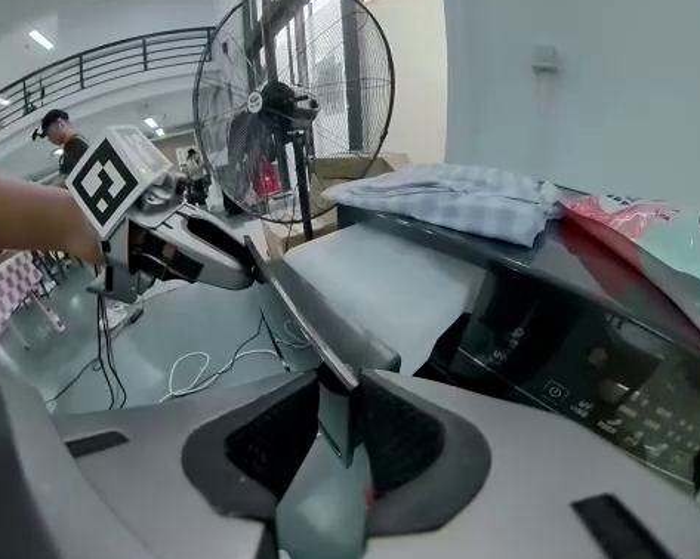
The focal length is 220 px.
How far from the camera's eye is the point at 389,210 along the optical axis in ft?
0.704

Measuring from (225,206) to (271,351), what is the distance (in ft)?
10.070

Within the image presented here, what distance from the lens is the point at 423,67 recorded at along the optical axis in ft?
3.121

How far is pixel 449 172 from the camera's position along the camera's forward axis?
0.866 ft

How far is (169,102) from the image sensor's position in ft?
10.213

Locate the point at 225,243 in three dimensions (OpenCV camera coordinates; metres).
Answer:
(-0.131, -0.037, 0.214)

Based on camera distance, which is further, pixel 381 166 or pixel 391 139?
pixel 391 139

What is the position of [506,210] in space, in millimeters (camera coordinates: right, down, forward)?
(118, -50, 144)

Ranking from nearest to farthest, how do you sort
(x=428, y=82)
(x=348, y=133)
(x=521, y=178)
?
(x=521, y=178)
(x=428, y=82)
(x=348, y=133)

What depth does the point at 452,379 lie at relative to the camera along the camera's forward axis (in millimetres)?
211

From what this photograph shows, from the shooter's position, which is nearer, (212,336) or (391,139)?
(212,336)

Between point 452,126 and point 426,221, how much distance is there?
0.846 meters

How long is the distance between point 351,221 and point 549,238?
22.3cm

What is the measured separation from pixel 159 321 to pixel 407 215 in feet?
5.769

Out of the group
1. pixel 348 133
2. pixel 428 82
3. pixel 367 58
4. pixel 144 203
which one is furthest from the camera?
pixel 348 133

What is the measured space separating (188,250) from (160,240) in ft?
0.084

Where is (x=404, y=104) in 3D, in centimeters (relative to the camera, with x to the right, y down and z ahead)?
(36.0, -111.4, 117.9)

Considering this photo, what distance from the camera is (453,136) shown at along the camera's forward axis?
0.756 m

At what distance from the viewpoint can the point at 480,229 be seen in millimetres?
159

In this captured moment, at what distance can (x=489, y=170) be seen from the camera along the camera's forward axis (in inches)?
10.10

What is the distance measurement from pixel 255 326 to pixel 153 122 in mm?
6670

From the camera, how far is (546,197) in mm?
164

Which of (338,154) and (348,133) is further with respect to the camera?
(348,133)
